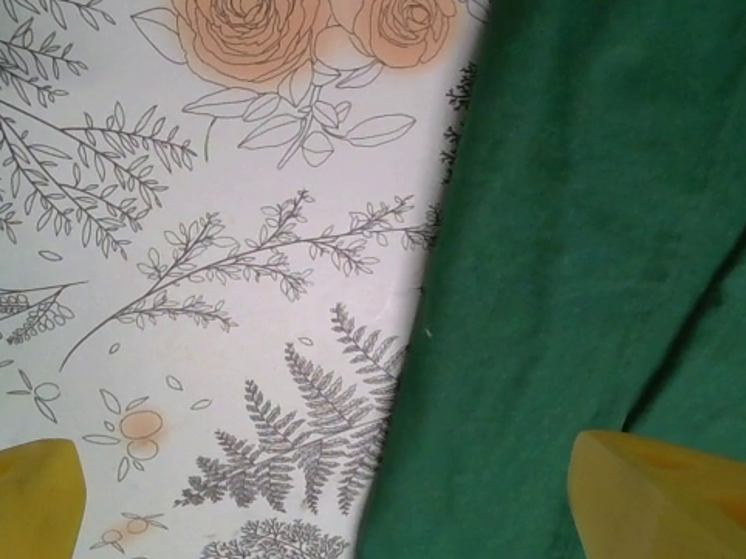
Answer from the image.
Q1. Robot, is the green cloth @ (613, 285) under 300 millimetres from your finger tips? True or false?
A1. True.

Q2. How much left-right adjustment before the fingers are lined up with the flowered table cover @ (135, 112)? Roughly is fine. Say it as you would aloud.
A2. Left: forty-seven millimetres.

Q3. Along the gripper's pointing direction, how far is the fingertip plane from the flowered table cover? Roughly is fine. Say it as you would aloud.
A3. Eighty-one millimetres.

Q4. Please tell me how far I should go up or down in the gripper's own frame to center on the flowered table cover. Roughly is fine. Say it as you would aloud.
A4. Up: thirty-five millimetres.

